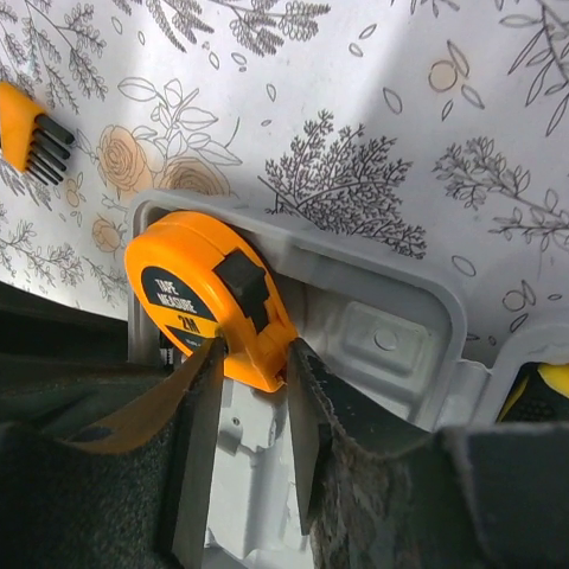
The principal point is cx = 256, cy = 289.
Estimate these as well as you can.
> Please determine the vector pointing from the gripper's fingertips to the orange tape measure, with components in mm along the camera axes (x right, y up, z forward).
(-16, 16, -12)
